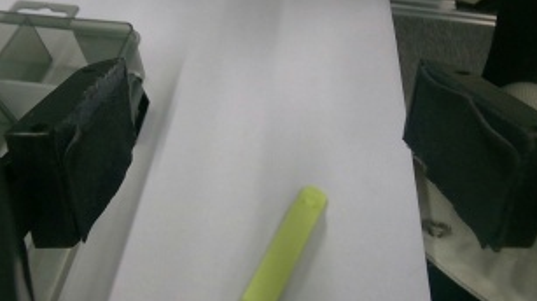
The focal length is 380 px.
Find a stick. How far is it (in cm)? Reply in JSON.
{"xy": [285, 249], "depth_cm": 16.6}
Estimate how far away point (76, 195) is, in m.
0.07
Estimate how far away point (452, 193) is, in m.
0.09
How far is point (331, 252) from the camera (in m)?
0.17
